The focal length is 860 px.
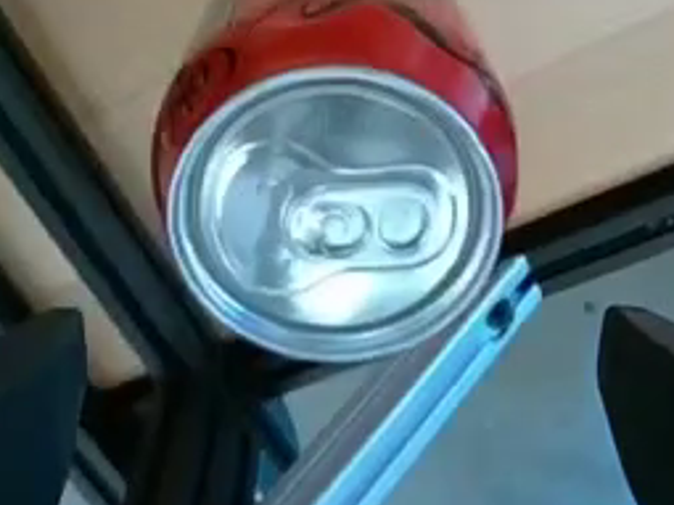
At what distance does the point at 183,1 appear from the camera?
24.4cm

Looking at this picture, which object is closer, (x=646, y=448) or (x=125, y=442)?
(x=646, y=448)

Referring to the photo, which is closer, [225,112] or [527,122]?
[225,112]

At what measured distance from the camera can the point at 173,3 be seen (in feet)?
0.803

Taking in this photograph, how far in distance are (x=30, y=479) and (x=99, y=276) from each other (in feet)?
0.632

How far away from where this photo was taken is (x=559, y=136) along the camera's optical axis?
0.269 meters

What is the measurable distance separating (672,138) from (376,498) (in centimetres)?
14.0

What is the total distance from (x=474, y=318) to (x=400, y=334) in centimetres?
13.3

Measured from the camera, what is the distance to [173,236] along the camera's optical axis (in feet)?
0.461

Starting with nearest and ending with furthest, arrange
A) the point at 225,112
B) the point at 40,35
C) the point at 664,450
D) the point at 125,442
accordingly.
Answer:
1. the point at 664,450
2. the point at 225,112
3. the point at 40,35
4. the point at 125,442

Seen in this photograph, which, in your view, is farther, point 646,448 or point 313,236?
point 313,236

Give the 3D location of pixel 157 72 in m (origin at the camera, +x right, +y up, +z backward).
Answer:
(-0.056, 0.055, -0.256)

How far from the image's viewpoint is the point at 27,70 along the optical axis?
9.78 inches

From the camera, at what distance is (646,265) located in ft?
0.961

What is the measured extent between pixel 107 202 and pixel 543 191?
13.9 centimetres

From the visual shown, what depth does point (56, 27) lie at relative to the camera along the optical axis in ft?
0.811

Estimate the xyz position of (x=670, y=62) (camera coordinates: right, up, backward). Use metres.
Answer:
(0.096, 0.056, -0.256)

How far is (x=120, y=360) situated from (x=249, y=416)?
1.98 inches

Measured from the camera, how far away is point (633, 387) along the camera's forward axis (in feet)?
0.331

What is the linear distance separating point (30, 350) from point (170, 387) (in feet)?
0.671

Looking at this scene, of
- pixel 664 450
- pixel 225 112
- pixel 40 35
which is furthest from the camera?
pixel 40 35

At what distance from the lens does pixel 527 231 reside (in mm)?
289

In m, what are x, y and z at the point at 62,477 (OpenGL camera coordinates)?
(-0.031, -0.025, -0.096)
